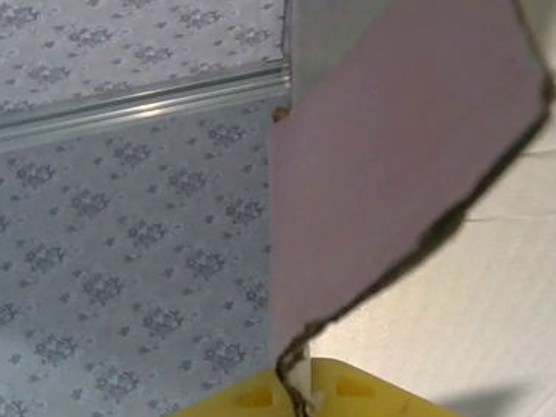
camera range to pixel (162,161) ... 79.6cm.
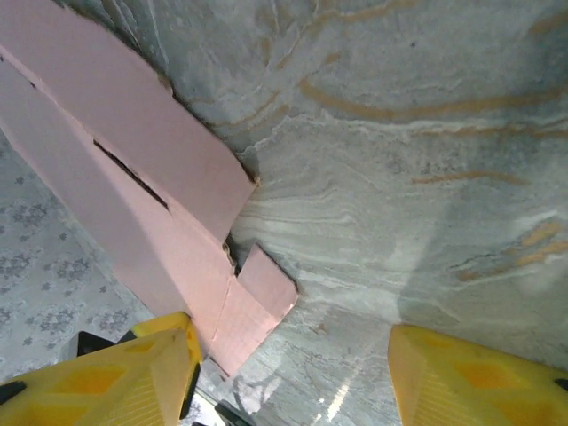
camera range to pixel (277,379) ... 20.5cm.
